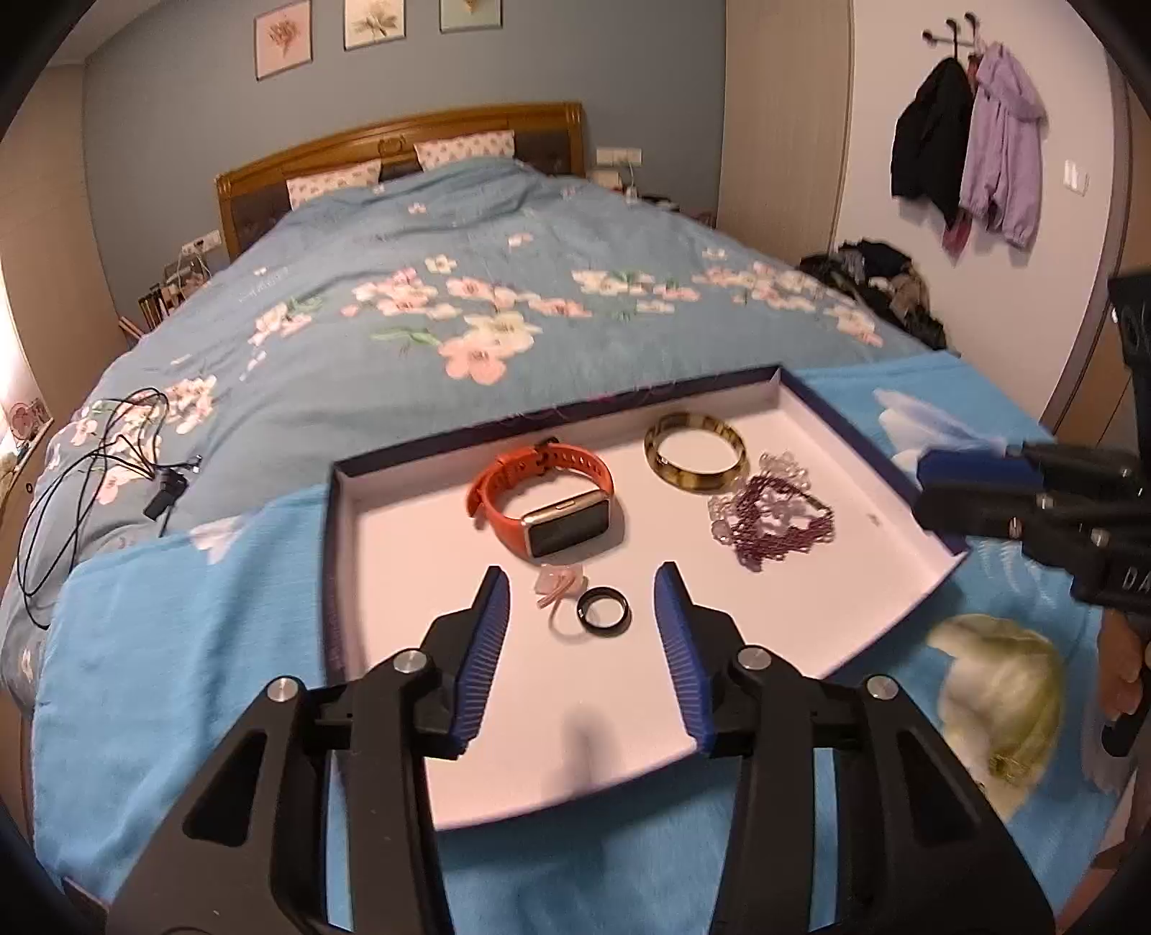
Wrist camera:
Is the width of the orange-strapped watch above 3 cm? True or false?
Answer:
True.
